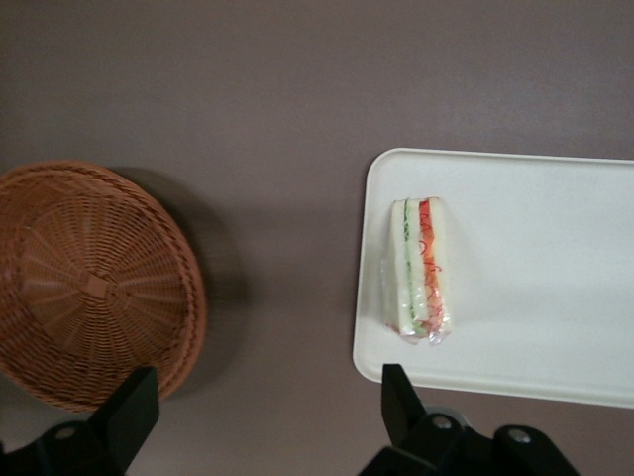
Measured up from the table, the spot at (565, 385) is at 0 millimetres.
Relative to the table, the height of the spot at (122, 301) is 18 millimetres.
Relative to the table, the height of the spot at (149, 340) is 16 millimetres.
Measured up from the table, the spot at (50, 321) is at 17 millimetres.
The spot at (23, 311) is 23 millimetres above the table.
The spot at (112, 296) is 18 millimetres above the table.
